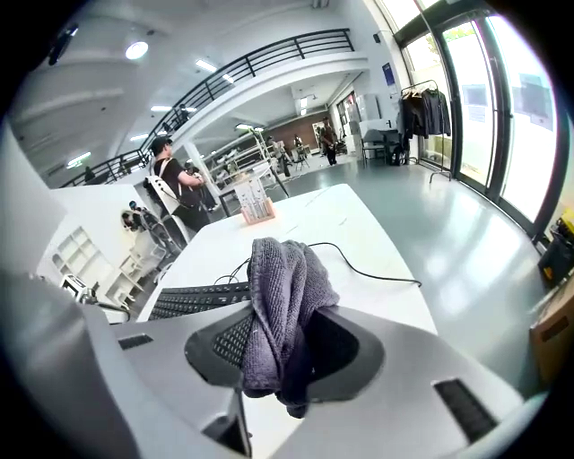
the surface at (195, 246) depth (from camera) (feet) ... 1.6
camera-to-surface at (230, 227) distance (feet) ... 1.6
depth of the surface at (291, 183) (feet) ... 11.5
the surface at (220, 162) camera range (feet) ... 11.3
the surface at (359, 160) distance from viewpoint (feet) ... 10.8
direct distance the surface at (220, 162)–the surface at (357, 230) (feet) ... 14.2
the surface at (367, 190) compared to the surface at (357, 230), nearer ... surface at (357, 230)
